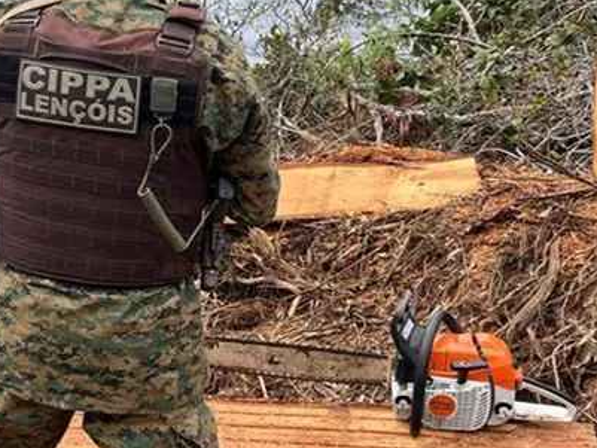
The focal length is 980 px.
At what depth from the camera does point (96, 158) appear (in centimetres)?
218

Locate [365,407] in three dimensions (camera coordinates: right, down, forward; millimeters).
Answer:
(218, 595, 3177)

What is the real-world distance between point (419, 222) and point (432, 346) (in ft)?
6.56

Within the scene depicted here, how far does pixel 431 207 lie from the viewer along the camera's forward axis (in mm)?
4787

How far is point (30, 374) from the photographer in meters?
2.29

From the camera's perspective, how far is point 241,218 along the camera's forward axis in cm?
248

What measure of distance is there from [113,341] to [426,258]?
8.12 feet

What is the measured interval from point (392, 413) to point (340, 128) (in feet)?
12.9

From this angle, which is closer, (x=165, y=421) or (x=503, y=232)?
(x=165, y=421)

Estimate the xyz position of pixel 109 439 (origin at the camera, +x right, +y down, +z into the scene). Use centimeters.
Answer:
(-46, 53, 237)

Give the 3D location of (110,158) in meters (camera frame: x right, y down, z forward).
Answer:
(-0.42, -0.15, 2.17)

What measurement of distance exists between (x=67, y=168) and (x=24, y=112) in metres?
0.16

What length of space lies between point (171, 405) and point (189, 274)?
319 millimetres

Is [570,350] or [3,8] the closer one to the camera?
[3,8]

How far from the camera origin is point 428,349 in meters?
2.71

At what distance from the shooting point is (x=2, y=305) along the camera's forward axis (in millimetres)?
2312

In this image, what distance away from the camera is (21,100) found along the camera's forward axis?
2.18m

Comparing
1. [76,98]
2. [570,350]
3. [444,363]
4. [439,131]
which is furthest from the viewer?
[439,131]

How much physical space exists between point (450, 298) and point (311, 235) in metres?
0.94

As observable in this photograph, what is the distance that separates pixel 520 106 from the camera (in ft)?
20.4

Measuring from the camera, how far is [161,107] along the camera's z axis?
2.12 metres

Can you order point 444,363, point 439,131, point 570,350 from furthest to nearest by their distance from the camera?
point 439,131 > point 570,350 > point 444,363

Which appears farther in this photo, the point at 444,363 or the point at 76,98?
the point at 444,363
